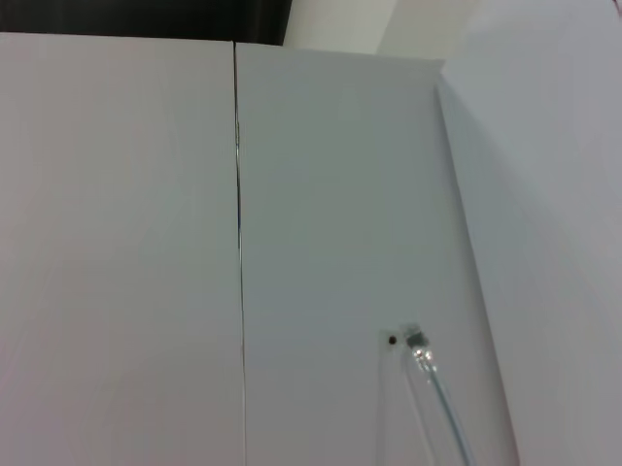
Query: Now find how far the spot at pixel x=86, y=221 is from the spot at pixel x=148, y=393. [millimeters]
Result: Roughly 235 millimeters.
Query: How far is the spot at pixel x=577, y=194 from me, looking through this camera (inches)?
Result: The camera is 24.9 inches from the spot at pixel x=577, y=194.
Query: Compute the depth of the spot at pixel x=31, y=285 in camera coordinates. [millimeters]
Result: The spot at pixel x=31, y=285 sits about 731 millimeters away.
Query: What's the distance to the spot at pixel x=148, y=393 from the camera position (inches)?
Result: It's roughly 27.9 inches from the lens.
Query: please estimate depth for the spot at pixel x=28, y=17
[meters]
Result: It's about 1.734 meters away.
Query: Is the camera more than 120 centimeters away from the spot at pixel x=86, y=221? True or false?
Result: False
